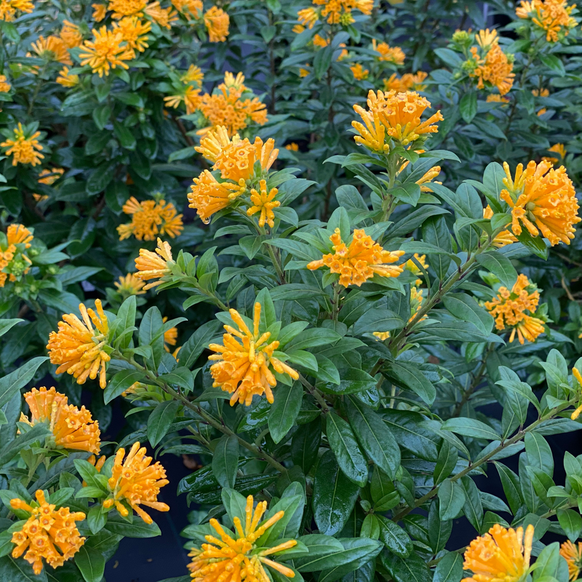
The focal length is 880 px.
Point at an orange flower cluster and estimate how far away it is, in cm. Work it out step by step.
Pixel: (358, 259)
Edge pixels: (309, 262), (401, 265)
Apparent span = √((401 - 309)² + (265 - 262)²) = 92 px
Real span ≈ 6.3 cm
Distance = focal length × real span / apparent span = 880 × 6.3 / 92 = 60.3 cm
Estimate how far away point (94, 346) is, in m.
0.635
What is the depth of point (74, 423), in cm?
67.1
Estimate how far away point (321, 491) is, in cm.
69.6
